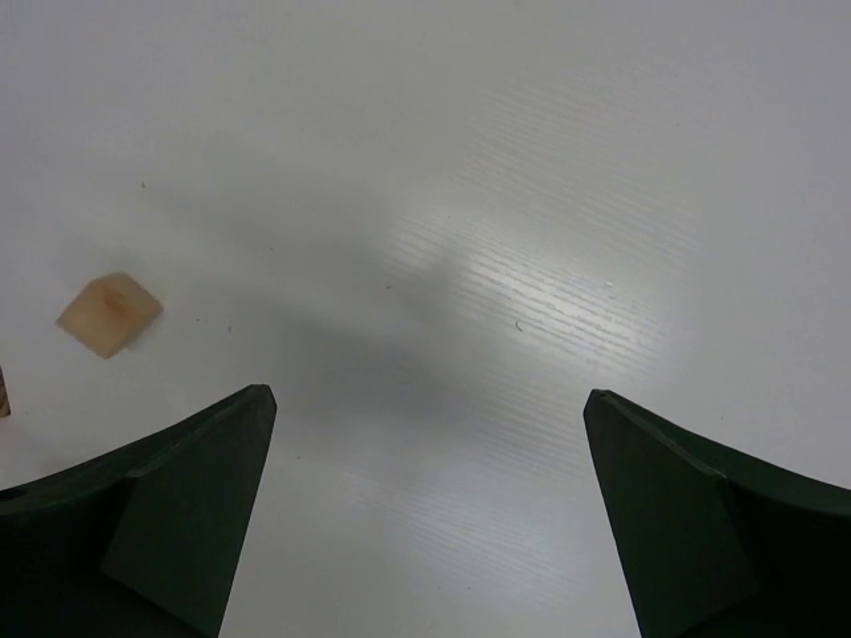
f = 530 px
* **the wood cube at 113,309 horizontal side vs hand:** Left.
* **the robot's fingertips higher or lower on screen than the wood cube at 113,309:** Lower.
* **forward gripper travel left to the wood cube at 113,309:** 9.9 cm.
